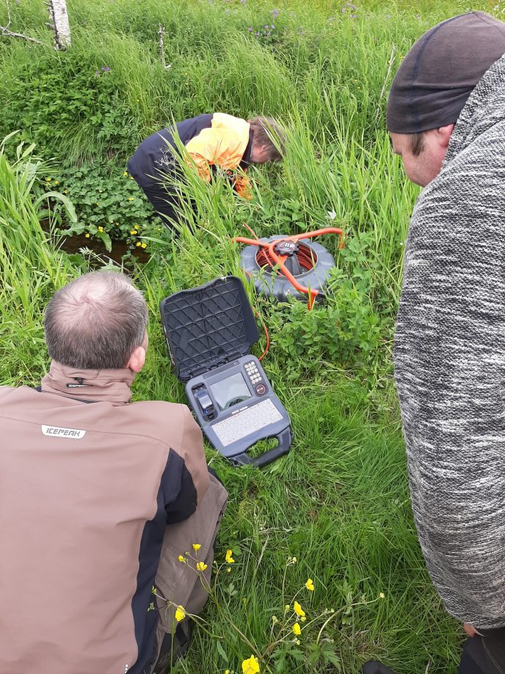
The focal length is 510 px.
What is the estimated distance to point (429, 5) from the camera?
6.38 meters

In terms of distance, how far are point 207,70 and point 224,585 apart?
4.58 m

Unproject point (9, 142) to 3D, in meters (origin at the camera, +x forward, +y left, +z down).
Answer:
(4.58, 2.19, -1.75)

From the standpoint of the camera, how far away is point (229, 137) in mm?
3373

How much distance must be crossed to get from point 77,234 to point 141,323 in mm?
2974

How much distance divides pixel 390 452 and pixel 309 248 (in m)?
1.30

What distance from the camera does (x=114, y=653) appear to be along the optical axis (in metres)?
1.20

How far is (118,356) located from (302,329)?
4.28 ft

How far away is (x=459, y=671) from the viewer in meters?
1.29

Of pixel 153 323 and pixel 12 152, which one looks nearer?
pixel 153 323

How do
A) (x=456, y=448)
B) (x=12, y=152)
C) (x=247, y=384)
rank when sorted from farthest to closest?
(x=12, y=152), (x=247, y=384), (x=456, y=448)

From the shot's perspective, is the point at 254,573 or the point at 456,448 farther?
the point at 254,573

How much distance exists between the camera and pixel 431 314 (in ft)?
2.91

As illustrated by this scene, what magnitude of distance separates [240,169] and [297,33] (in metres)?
2.73

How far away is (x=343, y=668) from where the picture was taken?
1.58 meters

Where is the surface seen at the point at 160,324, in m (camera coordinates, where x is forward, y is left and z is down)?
(2.65, 0.48, -0.07)

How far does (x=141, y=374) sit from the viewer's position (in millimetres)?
2475

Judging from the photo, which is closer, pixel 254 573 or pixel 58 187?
pixel 254 573

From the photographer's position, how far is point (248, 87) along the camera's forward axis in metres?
4.65

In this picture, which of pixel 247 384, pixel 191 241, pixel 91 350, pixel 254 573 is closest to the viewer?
pixel 91 350

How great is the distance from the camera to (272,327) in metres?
2.61

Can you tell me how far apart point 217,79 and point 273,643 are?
4.72 metres

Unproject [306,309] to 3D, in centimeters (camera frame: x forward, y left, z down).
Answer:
(265, -28, -15)
